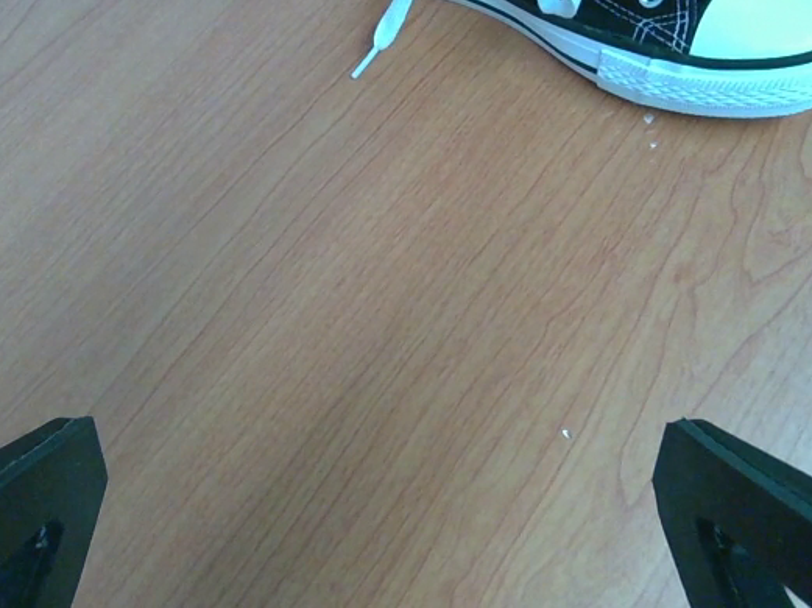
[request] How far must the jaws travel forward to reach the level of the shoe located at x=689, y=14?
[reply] 0.174 m
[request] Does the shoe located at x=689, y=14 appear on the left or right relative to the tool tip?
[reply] right
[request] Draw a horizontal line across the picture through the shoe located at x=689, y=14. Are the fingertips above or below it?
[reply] below
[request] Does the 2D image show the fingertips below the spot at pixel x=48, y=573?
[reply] no
